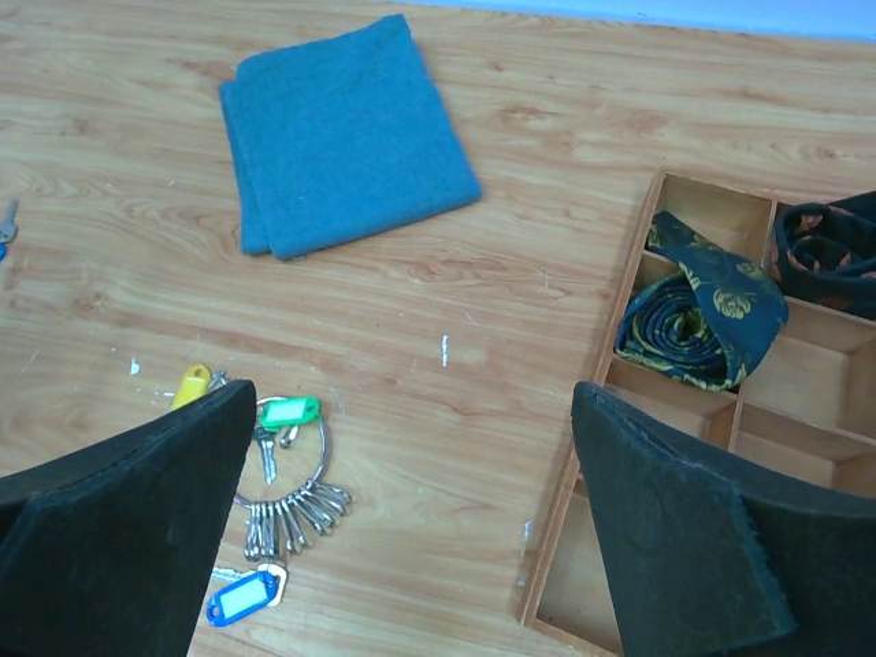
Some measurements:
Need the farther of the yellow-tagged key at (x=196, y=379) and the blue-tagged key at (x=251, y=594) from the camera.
I'd go with the yellow-tagged key.
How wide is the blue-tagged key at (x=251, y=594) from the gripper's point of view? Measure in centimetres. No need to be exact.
My estimate is 2 cm.
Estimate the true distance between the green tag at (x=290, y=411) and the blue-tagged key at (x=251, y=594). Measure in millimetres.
~123 mm
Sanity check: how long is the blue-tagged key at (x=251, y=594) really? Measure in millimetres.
About 51 mm.
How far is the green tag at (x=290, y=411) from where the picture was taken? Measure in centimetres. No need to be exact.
39 cm from the camera.
